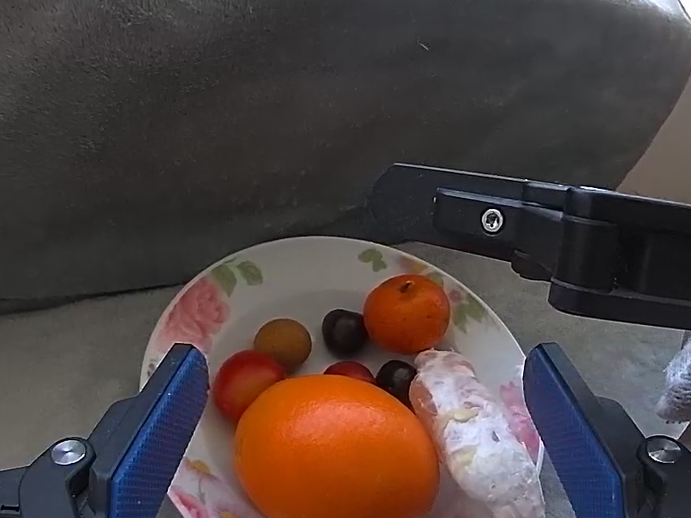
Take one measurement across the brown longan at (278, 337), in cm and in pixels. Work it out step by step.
Real size ~ 2.6 cm
Opposite edges: (262, 326), (308, 357)
Size in the image = sqrt((308 - 262)**2 + (357 - 326)**2) = 55 px
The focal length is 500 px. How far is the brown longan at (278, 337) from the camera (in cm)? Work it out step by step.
Distance from the camera = focal length * real size / size in the image = 500 * 2.6 / 55 = 23.6 cm
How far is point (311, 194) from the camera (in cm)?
26.5
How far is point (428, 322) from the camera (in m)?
0.222
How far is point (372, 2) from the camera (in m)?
0.196
